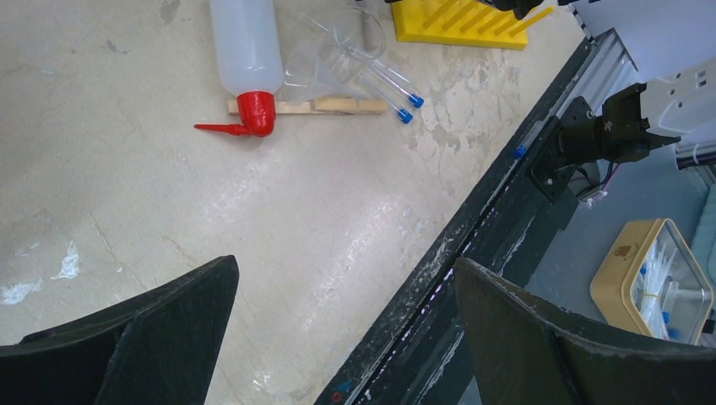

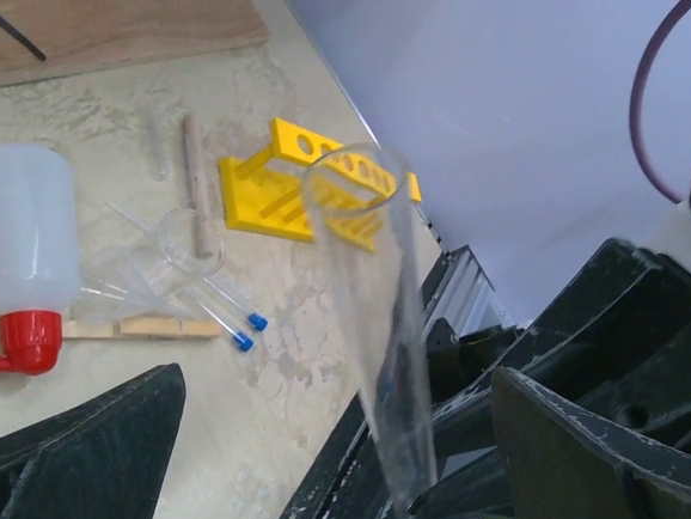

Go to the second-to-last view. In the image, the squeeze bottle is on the left.
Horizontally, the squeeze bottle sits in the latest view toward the left.
